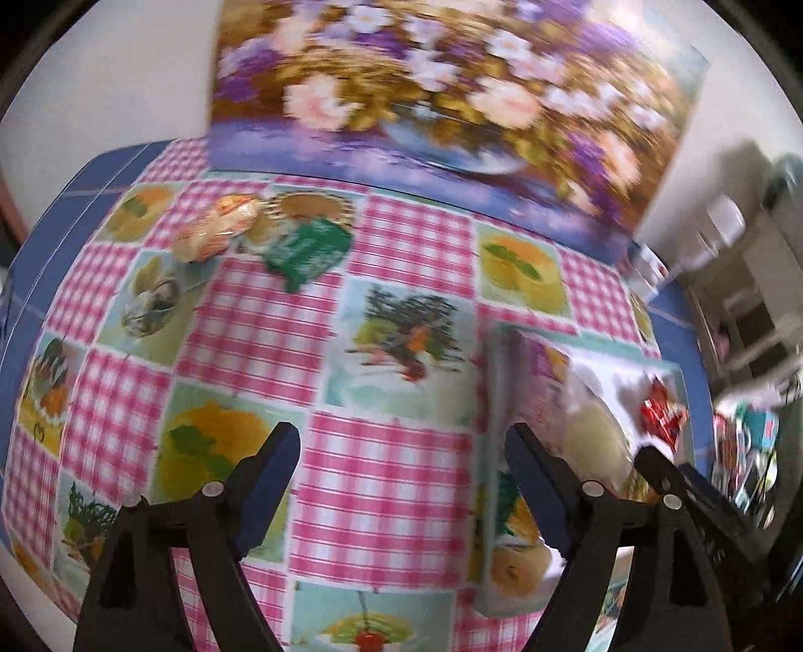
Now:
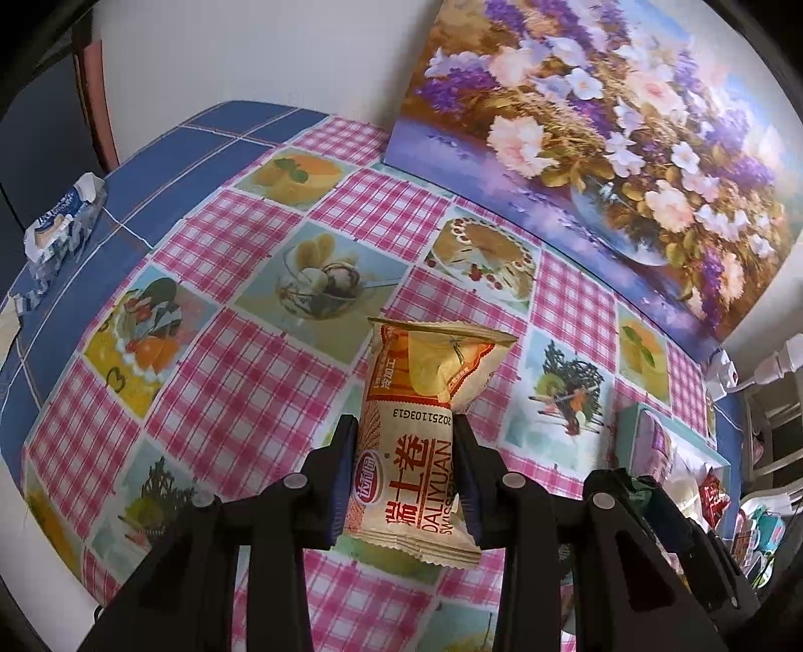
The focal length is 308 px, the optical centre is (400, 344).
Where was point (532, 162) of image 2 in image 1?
[334, 114]
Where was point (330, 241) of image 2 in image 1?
[158, 262]
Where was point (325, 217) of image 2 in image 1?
[157, 241]
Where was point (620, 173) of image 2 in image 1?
[431, 88]
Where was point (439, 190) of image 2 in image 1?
[261, 175]
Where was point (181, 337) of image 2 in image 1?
[69, 382]
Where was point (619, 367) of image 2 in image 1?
[480, 291]
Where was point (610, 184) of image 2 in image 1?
[425, 104]
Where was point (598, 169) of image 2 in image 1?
[404, 93]
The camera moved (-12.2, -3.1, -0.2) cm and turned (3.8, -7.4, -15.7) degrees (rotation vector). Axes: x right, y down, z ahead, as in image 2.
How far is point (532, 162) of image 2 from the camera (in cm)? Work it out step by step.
Same point in image 1: (334, 114)
Lens distortion: too large to triangulate
Depth by eye: about 29.0 cm
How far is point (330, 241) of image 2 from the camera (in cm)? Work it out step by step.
Same point in image 1: (158, 262)
Lens distortion: too large to triangulate
Depth by eye: about 27.9 cm
